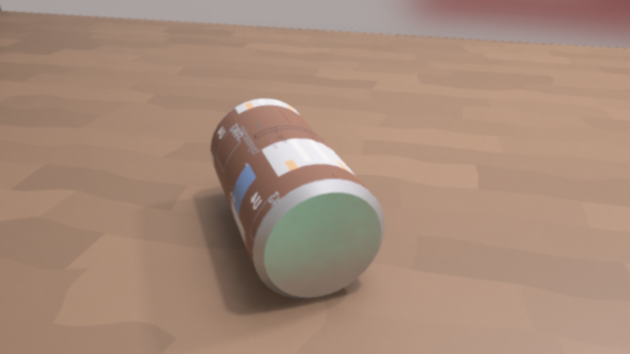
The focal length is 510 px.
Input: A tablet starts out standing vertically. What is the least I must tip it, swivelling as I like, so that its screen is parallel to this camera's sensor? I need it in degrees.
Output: 28
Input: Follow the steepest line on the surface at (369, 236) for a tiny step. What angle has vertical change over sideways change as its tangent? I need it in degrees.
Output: 90
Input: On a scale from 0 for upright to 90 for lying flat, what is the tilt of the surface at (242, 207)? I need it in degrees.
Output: 16
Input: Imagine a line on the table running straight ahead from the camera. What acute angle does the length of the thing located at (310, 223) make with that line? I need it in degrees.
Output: 21
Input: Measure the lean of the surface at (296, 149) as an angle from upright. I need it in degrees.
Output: 88
